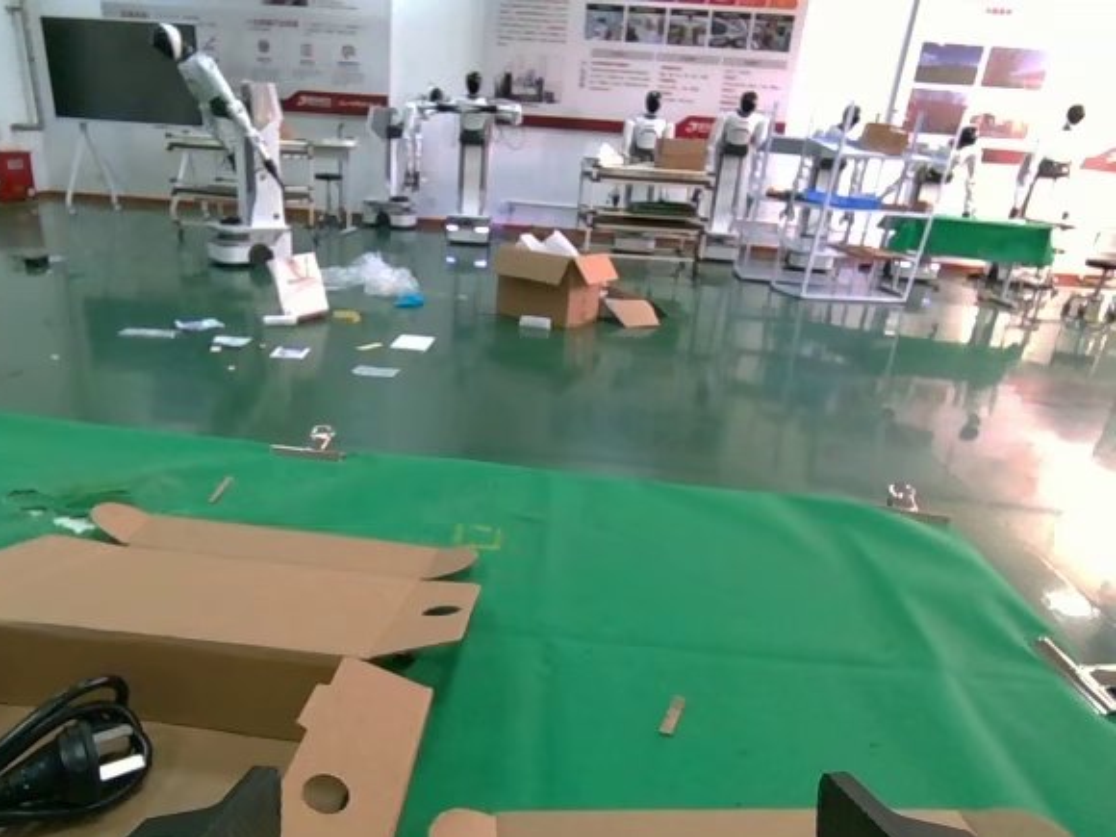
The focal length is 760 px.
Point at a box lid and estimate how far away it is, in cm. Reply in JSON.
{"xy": [135, 528], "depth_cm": 59.4}
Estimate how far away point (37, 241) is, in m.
4.950
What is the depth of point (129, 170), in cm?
586.5
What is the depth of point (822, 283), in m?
5.056
